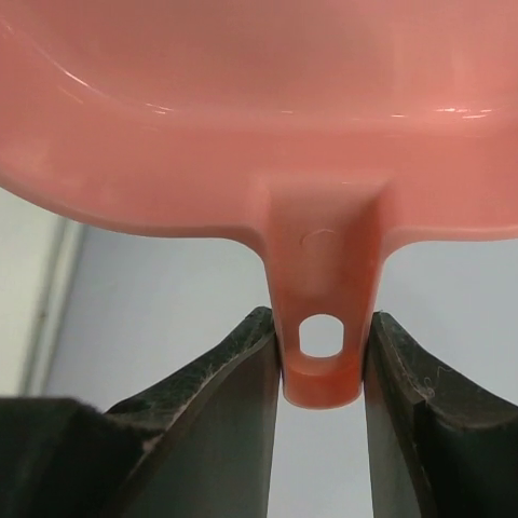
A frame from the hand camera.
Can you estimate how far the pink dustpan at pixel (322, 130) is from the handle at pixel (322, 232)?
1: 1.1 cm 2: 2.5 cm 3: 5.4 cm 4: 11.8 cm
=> 2
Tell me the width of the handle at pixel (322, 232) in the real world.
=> 2.6 cm
